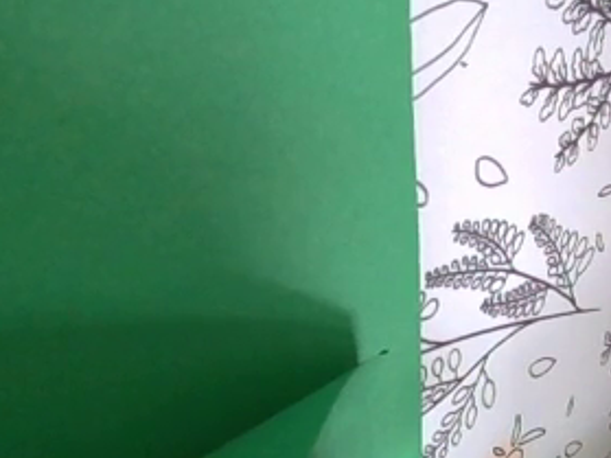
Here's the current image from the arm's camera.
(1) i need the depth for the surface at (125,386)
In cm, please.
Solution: 8
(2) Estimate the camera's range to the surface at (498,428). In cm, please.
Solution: 12
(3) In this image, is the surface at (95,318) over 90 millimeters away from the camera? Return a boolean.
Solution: false
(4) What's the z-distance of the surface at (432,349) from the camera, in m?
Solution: 0.11
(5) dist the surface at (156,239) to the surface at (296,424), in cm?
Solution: 3
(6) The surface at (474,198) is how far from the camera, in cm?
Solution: 10
